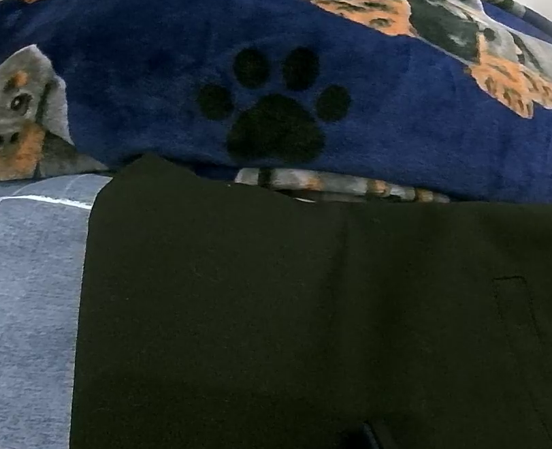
1. Point to the blanket, then give the depth in millimetres.
[160, 61], 205 mm
2. Find the depth of the pants at [329, 321]. (Unit: millimetres) Use a full sentence.
The camera's distance to the pants at [329, 321] comes out to 122 mm.
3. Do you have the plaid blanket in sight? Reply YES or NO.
NO
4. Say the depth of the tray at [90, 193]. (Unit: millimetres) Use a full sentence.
I'd need a view that shows the tray, and this one doesn't.
